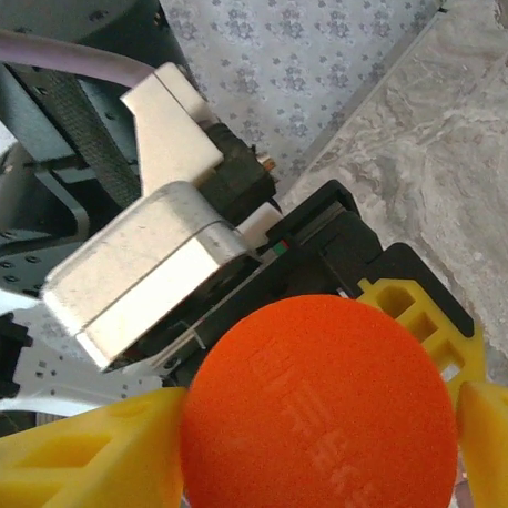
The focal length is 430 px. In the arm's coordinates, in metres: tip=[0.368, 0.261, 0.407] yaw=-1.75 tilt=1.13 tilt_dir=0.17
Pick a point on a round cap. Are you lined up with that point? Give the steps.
Round cap: at (318, 408)
Going straight down, the gripper lands at: (324, 406)
Error right in the picture ~ 0.010 m
Error up in the picture ~ -0.004 m
Picture right, in the arm's axes = (cos(yaw), sin(yaw)) = (cos(-1.75), sin(-1.75)) = (-0.178, -0.984)
Picture up, in the arm's axes = (-sin(yaw), cos(yaw)) = (0.984, -0.178)
Move = error right * picture right + error up * picture up = 0.010 * (-0.178, -0.984) + (-0.004) * (0.984, -0.178) = (-0.006, -0.009) m
Goal = tip + move = (0.368, 0.261) + (-0.006, -0.009) = (0.362, 0.252) m
Distance to move = sqrt((-0.006)**2 + (-0.009)**2) = 0.011 m
Lined up (within 0.02 m)? 0.011 < 0.02, so yes
